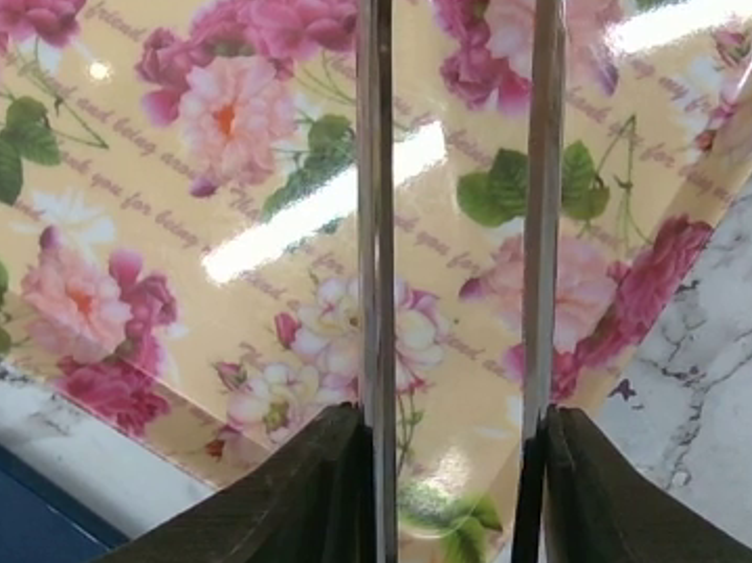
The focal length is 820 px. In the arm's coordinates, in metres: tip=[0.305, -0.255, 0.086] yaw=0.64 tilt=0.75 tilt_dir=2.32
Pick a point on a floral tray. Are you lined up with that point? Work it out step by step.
Floral tray: pixel (89, 30)
Where the gripper would land if lowered straight down: (492, 360)
Gap right in the image ≈ -0.104 m
Gap up in the image ≈ 0.085 m
Image right, in the arm's axes = (cos(yaw), sin(yaw)) = (cos(0.64), sin(0.64)) = (0.802, 0.597)
Image up, in the arm's axes = (-sin(yaw), cos(yaw)) = (-0.597, 0.802)
Move = gap right × image right + gap up × image up = -0.104 × (0.802, 0.597) + 0.085 × (-0.597, 0.802) = (-0.134, 0.006) m
New position = tip + move = (0.305, -0.255) + (-0.134, 0.006) = (0.171, -0.249) m
Length of the move = √((-0.134)² + 0.006²) = 0.134 m
Lined up (within 0.02 m)? 0.134 ≥ 0.02, so no
